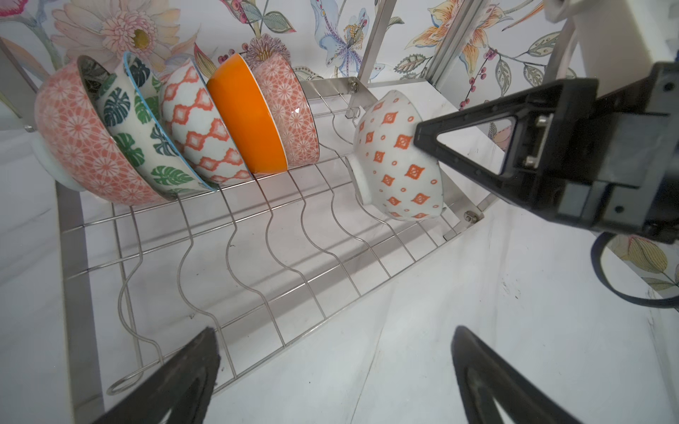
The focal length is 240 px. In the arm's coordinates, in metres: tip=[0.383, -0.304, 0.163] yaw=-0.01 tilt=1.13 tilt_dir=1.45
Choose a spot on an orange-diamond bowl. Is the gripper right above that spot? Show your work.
Orange-diamond bowl: pixel (400, 158)
Spot straight below the gripper: (293, 376)
Offset right in the picture ≈ 0.052 m
Offset up in the picture ≈ 0.119 m
Picture right, in the arm's axes = (cos(yaw), sin(yaw)) = (cos(-0.01), sin(-0.01)) = (1.000, -0.010)
Picture up, in the arm's axes = (-sin(yaw), cos(yaw)) = (0.010, 1.000)
Move = offset right × picture right + offset up × picture up = 0.052 × (1.000, -0.010) + 0.119 × (0.010, 1.000) = (0.053, 0.118) m
Target = tip + move = (0.383, -0.304) + (0.053, 0.118) = (0.436, -0.186) m
Length of the move = √(0.053² + 0.118²) = 0.129 m
Lined up (within 0.02 m)? 0.129 ≥ 0.02, so no
